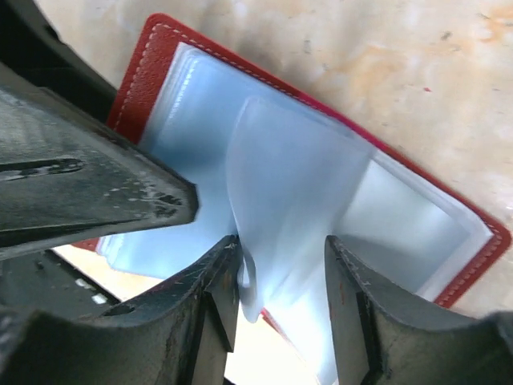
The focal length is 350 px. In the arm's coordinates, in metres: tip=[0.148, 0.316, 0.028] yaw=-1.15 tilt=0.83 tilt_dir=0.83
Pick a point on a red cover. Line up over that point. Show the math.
Red cover: at (166, 32)
Where the gripper would land: (283, 241)
Error right in the picture ≈ -0.025 m
Error up in the picture ≈ 0.078 m
Picture right, in the arm's axes = (cos(yaw), sin(yaw)) = (cos(-1.15), sin(-1.15)) = (0.408, -0.913)
Picture up, in the arm's axes = (-sin(yaw), cos(yaw)) = (0.913, 0.408)
Move = error right × picture right + error up × picture up = -0.025 × (0.408, -0.913) + 0.078 × (0.913, 0.408) = (0.061, 0.055) m
Goal = tip + move = (0.148, 0.316) + (0.061, 0.055) = (0.209, 0.371) m
Length of the move = √(0.061² + 0.055²) = 0.082 m
Lined up to begin with (within 0.02 m)? 0.082 ≥ 0.02, so no
